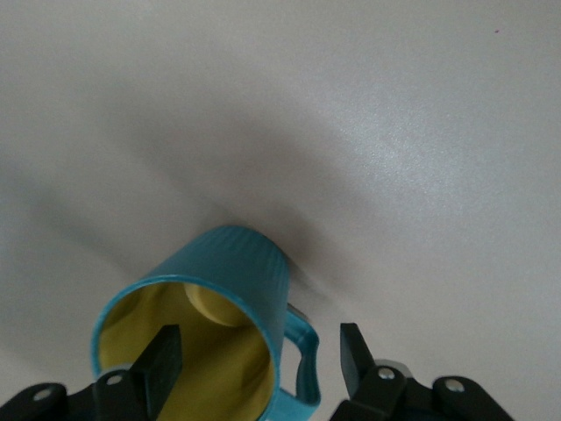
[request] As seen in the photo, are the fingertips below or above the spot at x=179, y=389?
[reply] In the photo, the fingertips are above the spot at x=179, y=389.
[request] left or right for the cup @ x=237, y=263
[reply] For the cup @ x=237, y=263, it's left.
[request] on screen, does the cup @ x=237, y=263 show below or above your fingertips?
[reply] The cup @ x=237, y=263 appears above the fingertips in the image.
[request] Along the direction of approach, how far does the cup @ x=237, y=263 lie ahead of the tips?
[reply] 11 millimeters from the fingertips.
